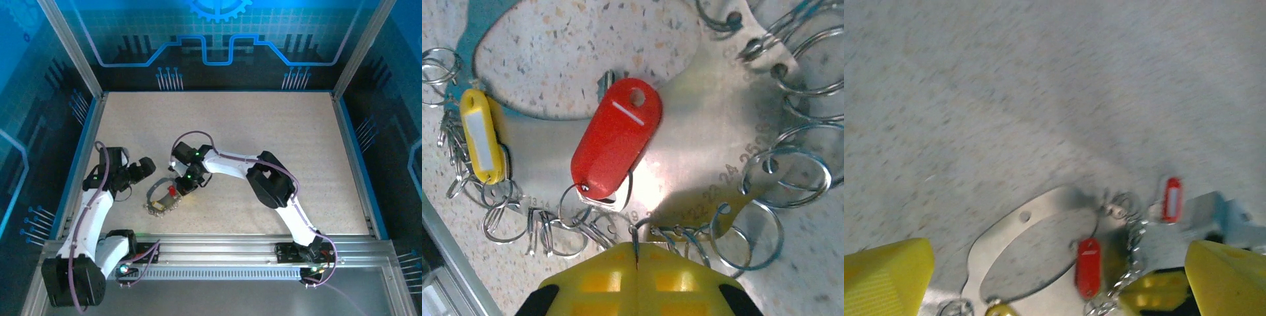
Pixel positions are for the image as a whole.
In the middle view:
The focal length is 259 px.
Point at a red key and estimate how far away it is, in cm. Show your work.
Pixel: (616, 138)
Edge pixels: (581, 193), (647, 83)
Size in the image = √((647 − 581)² + (193 − 83)²) = 128 px
Real size ≈ 5.0 cm
Depth = focal length × real size / size in the image = 259 × 5.0 / 128 = 10.1 cm
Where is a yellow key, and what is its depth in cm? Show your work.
Pixel: (481, 135)
Edge pixels: (467, 89), (495, 184)
Size in the image = √((495 − 467)² + (184 − 89)²) = 99 px
Real size ≈ 4.9 cm
Depth = focal length × real size / size in the image = 259 × 4.9 / 99 = 12.8 cm
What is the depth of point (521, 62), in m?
0.117
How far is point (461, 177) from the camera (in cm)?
16.1
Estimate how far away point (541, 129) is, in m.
0.121
